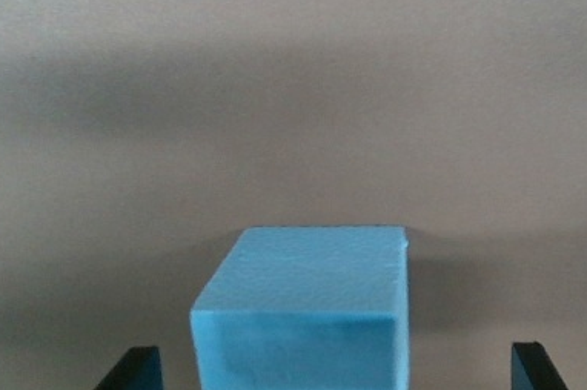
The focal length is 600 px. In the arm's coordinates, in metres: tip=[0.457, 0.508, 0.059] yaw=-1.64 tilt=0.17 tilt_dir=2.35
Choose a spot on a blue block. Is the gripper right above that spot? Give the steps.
Blue block: pixel (306, 375)
Where the gripper would land: (338, 356)
Error right in the picture ≈ -0.008 m
Error up in the picture ≈ -0.003 m
Picture right, in the arm's axes = (cos(yaw), sin(yaw)) = (cos(-1.64), sin(-1.64)) = (-0.069, -0.998)
Picture up, in the arm's axes = (-sin(yaw), cos(yaw)) = (0.998, -0.069)
Move = error right × picture right + error up × picture up = -0.008 × (-0.069, -0.998) + (-0.003) × (0.998, -0.069) = (-0.002, 0.008) m
Goal = tip + move = (0.457, 0.508) + (-0.002, 0.008) = (0.455, 0.516) m
Length of the move = √((-0.002)² + 0.008²) = 0.008 m
Lined up (within 0.02 m)? 0.008 < 0.02, so yes
